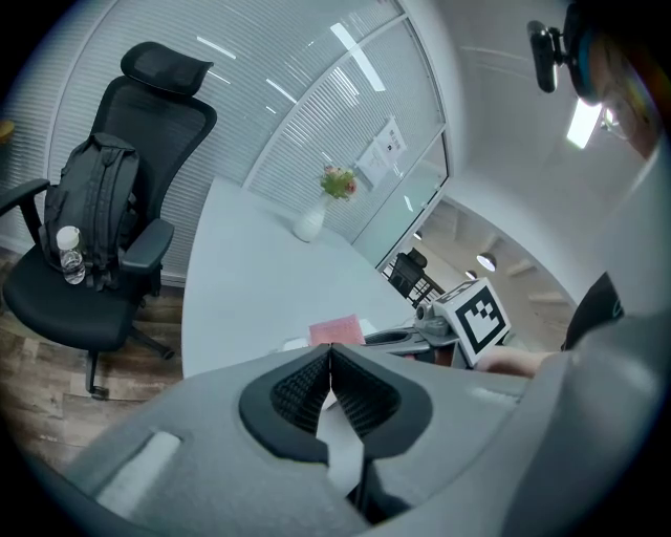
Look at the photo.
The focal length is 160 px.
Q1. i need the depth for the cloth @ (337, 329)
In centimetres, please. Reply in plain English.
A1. The distance between the lens and the cloth @ (337, 329) is 18.7 centimetres.

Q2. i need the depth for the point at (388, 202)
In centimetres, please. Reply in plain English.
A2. The distance between the lens and the point at (388, 202) is 158.4 centimetres.

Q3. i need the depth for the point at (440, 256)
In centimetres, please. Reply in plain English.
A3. The distance between the lens and the point at (440, 256) is 427.7 centimetres.

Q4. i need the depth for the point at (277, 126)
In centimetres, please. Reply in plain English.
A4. The distance between the lens and the point at (277, 126) is 63.9 centimetres.

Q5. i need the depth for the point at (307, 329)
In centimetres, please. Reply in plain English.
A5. The distance between the lens and the point at (307, 329) is 25.3 centimetres.

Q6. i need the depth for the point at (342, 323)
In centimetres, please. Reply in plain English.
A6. The distance between the lens and the point at (342, 323) is 18.8 centimetres.

